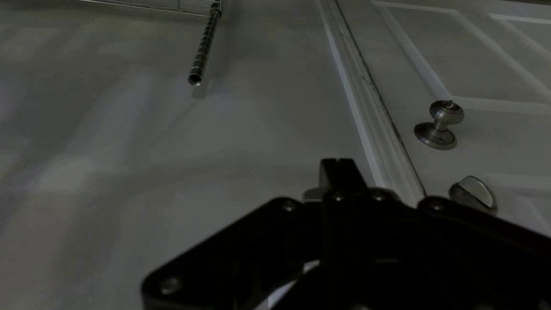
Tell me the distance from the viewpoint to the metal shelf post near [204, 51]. Roughly 0.623 m.
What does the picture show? A dark gripper reaches up in front of a plain wall, with a white panelled door with metal hardware on the right and a ridged metal post at the top.
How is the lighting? Dim and shadowy.
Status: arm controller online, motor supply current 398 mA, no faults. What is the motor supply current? 398 mA
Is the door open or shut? It looks shut.
